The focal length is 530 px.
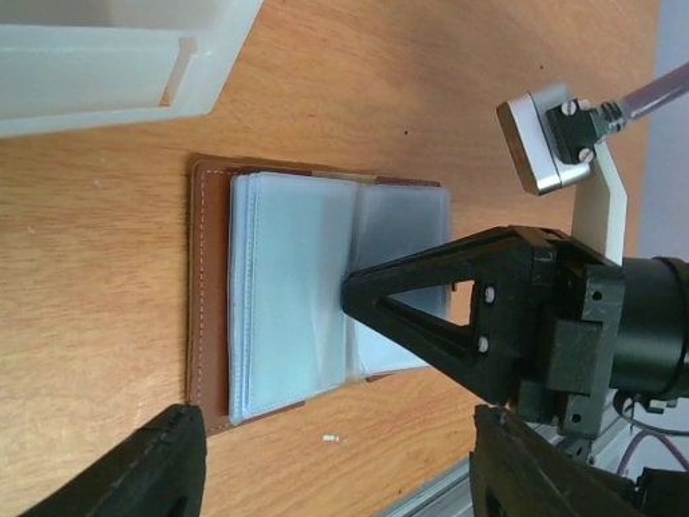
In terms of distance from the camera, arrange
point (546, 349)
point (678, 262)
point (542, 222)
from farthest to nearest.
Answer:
point (542, 222), point (678, 262), point (546, 349)

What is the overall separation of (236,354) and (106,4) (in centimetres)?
12.4

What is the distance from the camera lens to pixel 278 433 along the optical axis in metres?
0.231

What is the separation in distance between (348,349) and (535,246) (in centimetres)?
9.8

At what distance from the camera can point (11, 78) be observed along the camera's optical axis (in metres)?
0.105

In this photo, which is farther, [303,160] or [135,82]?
[303,160]

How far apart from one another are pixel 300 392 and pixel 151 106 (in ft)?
0.443

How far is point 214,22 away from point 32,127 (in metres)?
0.049

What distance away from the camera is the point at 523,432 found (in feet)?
0.265

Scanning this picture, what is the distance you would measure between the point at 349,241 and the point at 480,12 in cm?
18.6

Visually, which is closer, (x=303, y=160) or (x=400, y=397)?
(x=303, y=160)

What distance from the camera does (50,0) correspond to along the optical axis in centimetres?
14.2

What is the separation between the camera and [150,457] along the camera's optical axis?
0.244ft

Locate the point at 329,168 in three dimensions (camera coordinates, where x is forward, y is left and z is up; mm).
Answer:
(237, 7, 41)

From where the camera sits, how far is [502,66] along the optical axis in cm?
35.0

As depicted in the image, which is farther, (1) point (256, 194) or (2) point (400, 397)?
(2) point (400, 397)

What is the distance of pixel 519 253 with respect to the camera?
0.655 ft

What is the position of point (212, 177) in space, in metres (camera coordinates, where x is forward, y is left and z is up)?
(0.190, 0.048, 0.030)

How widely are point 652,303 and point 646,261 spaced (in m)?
0.023

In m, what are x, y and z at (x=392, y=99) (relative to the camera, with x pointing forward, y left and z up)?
(0.266, -0.025, 0.081)

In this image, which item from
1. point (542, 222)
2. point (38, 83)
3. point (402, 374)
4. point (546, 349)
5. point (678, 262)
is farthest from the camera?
point (542, 222)

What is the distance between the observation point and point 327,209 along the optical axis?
0.741 ft

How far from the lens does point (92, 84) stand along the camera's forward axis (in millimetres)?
119
